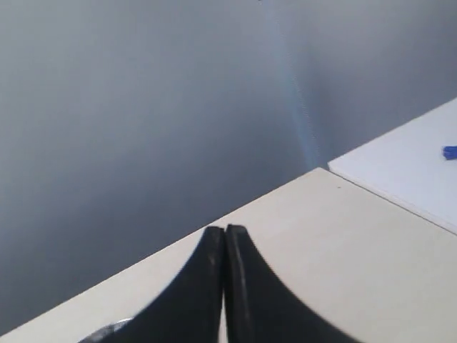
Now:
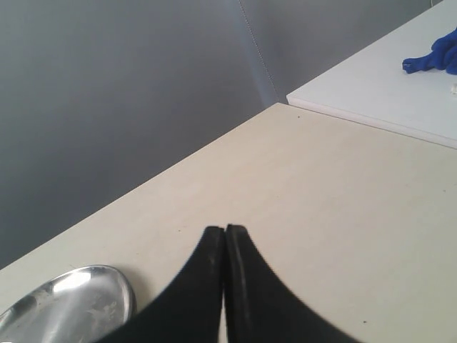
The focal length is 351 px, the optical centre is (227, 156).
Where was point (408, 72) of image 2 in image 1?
[447, 159]
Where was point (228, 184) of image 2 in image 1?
[270, 247]
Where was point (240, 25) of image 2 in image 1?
[289, 88]
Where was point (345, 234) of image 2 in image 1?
[377, 321]
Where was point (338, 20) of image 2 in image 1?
[383, 88]
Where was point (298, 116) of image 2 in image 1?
[339, 187]
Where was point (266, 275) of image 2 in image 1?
on the gripper
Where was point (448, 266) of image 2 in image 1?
out of view
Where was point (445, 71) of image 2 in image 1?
out of view
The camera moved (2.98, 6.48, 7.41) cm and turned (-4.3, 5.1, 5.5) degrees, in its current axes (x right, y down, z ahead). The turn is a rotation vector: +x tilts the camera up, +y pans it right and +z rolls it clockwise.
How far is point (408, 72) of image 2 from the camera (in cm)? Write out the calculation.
Same point in image 1: (447, 159)
Lens distortion: small
Without the rotation = (447, 159) rotated by (4.3, -5.1, -5.5) degrees = (405, 114)
Parallax in y = 114 - 72 = 42 px
Pixels from centre = 114 - 156 = -42 px
Depth = (focal length * move down - pixels from centre * move ahead) / parallax = (351 * 6.48 - (-42) * 7.41) / 42 = (2274.48 - (-311.22)) / 42 = 2585.7 / 42 = 61.6 cm
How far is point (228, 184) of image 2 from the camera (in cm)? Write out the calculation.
Same point in image 1: (270, 247)
Lens distortion: small
Without the rotation = (270, 247) rotated by (4.3, -5.1, -5.5) degrees = (245, 216)
Parallax in y = 216 - 184 = 32 px
Pixels from centre = 216 - 156 = 60 px
Depth = (focal length * move down - pixels from centre * move ahead) / parallax = (351 * 6.48 - 60 * 7.41) / 32 = (2274.48 - 444.6) / 32 = 1829.88 / 32 = 57.2 cm
